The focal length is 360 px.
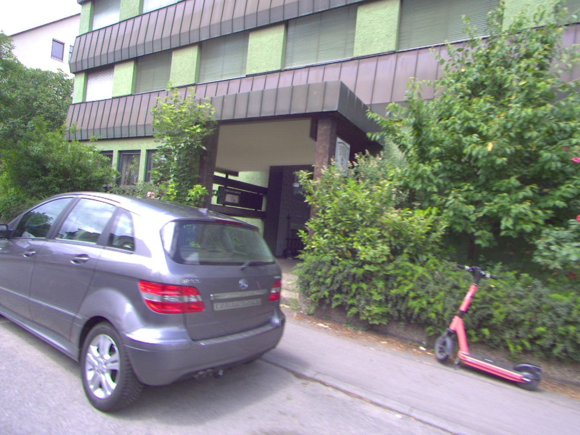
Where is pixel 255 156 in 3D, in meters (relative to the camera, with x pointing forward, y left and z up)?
(7.27, 0.70, 1.18)

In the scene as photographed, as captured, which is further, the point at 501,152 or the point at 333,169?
the point at 333,169

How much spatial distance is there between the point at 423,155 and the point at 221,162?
407 centimetres

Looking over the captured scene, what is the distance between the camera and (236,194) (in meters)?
8.87

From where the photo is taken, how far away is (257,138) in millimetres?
7257

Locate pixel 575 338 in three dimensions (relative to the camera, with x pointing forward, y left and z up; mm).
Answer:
(3971, -3255, -1329)

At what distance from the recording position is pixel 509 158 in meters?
5.18

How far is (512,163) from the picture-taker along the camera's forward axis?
523cm

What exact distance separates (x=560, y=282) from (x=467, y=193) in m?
1.98

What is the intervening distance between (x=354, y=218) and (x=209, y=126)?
3.76 m

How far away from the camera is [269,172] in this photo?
392 inches

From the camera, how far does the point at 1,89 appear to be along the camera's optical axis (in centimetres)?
1061

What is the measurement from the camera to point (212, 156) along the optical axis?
25.9ft

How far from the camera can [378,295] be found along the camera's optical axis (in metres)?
5.19

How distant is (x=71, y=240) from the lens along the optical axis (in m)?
3.41

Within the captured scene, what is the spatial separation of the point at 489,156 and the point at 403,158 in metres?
1.80

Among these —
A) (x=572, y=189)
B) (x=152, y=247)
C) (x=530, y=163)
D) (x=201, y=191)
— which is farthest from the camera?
(x=201, y=191)

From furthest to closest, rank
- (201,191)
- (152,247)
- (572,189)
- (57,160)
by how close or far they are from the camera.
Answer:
(57,160)
(201,191)
(572,189)
(152,247)

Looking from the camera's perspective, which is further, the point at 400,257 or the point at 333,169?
the point at 333,169

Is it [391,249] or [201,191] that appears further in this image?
[201,191]

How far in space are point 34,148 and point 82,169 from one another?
1406 millimetres

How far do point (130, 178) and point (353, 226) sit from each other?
11.5 meters

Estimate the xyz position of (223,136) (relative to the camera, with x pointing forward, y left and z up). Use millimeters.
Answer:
(7755, 1431, 1663)
